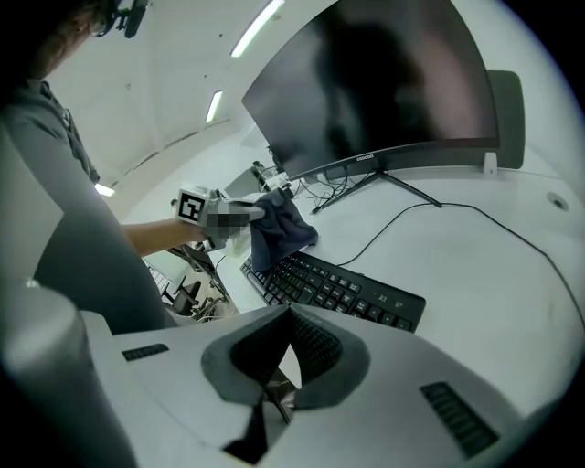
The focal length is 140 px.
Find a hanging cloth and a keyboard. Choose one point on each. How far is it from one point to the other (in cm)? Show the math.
Hanging cloth: pixel (279, 230), depth ≈ 31.7 cm
Keyboard: pixel (338, 288), depth ≈ 20.1 cm
Difference in the image plane ≈ 13.8 cm
Depth difference = 31.7 - 20.1 = 11.6 cm
Total distance = √(difference in the image plane² + depth difference²) = √(13.8² + 11.6²) = 18.0 cm
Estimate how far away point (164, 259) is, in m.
2.661
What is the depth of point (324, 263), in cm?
25.3
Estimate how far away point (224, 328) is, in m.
0.064
